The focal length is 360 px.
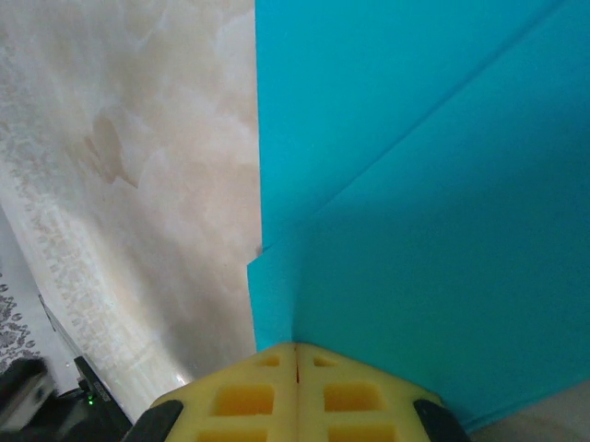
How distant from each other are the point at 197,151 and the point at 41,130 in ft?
0.540

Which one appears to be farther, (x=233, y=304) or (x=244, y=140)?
(x=233, y=304)

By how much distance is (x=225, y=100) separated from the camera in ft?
0.257

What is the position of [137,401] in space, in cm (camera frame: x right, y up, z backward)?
(-13.3, -14.9, -30.3)

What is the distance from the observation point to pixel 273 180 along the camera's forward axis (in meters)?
0.077

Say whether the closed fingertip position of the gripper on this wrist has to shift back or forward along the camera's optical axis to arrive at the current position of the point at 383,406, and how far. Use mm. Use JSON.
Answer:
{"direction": "back", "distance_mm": 29}

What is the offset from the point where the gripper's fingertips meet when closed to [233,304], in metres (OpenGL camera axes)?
(-0.019, 0.011, -0.018)

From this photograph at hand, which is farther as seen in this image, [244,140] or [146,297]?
[146,297]

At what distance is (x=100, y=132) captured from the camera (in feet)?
0.453

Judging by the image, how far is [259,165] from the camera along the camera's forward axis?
0.078m

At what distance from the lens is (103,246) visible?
7.71 inches

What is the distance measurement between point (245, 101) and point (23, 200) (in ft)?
1.247

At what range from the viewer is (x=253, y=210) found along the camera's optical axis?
86 mm

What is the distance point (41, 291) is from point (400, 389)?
646 mm

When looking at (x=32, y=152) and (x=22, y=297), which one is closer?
(x=32, y=152)

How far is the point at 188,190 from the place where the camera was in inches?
4.14

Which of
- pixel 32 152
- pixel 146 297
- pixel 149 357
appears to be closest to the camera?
pixel 146 297

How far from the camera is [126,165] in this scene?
132 mm

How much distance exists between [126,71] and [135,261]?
89mm

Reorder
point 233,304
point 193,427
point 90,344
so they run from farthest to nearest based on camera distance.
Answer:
point 90,344 > point 233,304 > point 193,427

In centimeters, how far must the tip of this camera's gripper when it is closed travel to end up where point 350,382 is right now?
2.5

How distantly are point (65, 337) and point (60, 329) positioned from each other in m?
0.026

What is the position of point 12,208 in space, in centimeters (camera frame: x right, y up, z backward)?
(-34.8, 2.0, -44.2)

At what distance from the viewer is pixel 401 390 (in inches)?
2.62

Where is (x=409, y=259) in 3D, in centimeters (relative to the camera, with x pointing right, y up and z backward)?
(1.9, -0.6, -6.2)

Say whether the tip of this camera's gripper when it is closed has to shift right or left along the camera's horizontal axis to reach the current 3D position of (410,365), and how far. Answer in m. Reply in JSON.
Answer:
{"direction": "right", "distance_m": 0.021}
